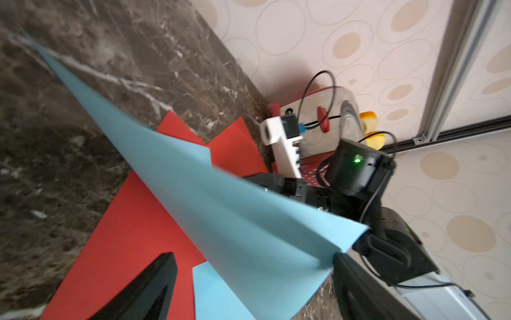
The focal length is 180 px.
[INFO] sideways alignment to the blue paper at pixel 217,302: Left 4 centimetres
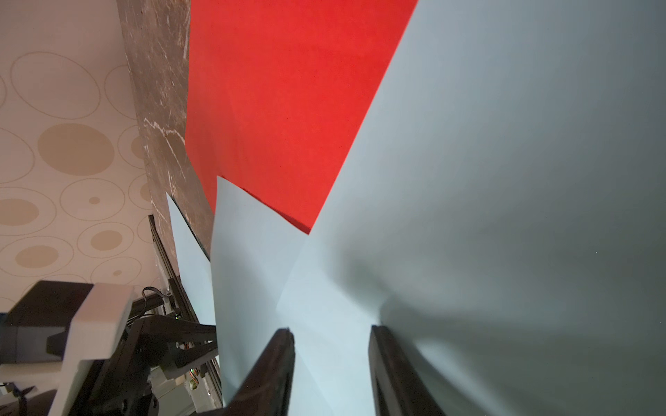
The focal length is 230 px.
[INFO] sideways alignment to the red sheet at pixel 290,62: Left 2 centimetres
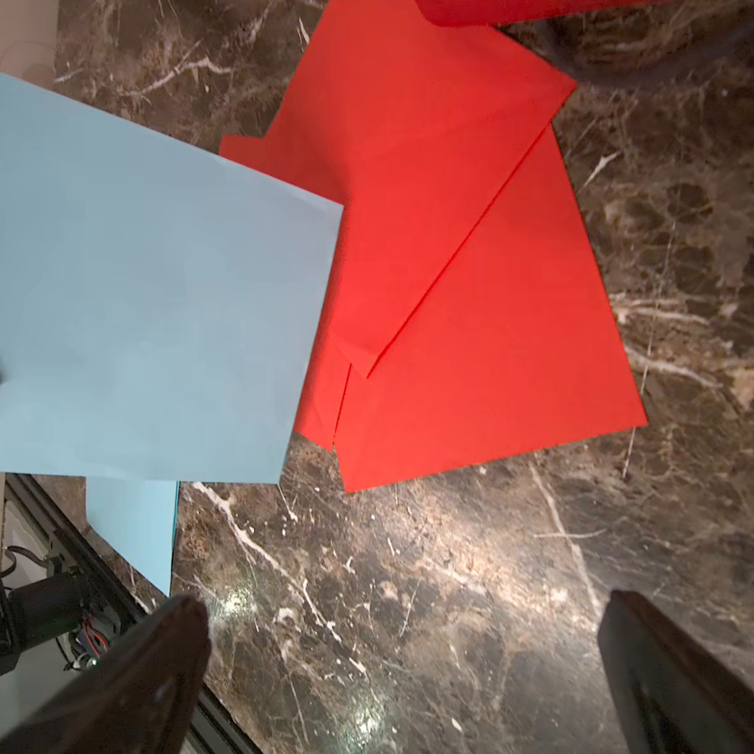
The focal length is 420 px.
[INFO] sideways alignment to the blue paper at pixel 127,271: Left 15 centimetres
